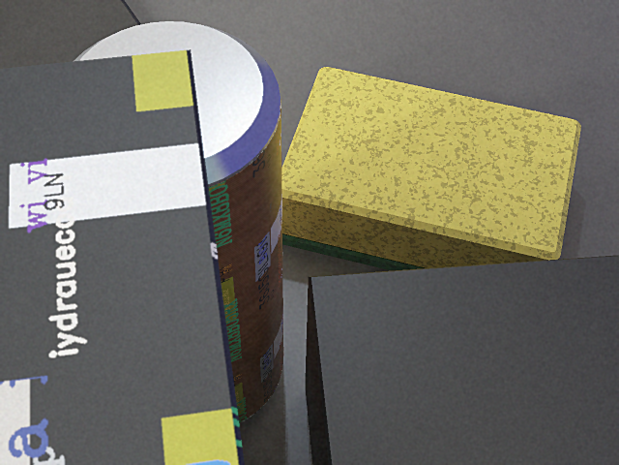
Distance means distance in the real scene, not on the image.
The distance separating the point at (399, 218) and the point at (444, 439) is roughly 10 centimetres.
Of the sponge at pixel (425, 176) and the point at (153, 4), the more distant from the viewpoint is the point at (153, 4).
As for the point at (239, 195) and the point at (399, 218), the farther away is the point at (399, 218).
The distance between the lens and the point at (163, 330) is 14 centimetres.
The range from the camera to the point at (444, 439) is 25 centimetres.
